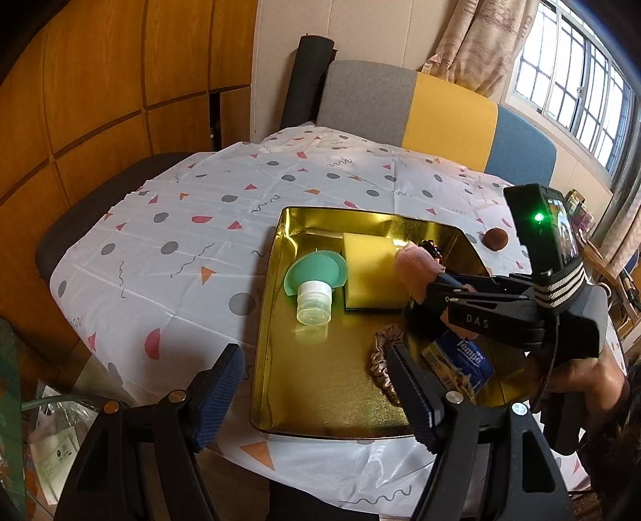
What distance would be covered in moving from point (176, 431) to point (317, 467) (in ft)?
0.54

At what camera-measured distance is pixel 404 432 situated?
18.5 cm

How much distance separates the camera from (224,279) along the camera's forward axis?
0.947 ft

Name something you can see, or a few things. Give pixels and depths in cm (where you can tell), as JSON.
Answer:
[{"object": "blue tissue pack", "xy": [461, 361], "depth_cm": 20.3}, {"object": "pink scrunchie", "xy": [381, 353]}]

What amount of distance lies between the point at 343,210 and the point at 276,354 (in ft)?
0.69

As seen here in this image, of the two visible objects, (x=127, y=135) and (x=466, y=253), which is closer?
(x=466, y=253)

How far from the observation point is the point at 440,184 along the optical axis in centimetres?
58.5

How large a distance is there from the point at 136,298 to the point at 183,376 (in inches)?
5.14

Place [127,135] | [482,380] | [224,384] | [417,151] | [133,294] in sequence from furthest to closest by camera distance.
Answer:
[417,151] > [127,135] > [133,294] > [482,380] > [224,384]

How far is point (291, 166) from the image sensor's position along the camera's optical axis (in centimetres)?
53.0

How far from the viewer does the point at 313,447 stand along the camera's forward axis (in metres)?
0.18

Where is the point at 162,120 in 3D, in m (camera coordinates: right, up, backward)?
(-0.575, 0.599, -0.649)

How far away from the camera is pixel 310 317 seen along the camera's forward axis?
246 mm

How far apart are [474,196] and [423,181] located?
0.21 m

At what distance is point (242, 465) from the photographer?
16.5cm

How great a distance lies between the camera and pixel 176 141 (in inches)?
30.47

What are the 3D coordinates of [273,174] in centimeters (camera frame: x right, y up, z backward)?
(-9.1, 22.8, -49.3)

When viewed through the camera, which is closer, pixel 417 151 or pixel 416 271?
pixel 416 271
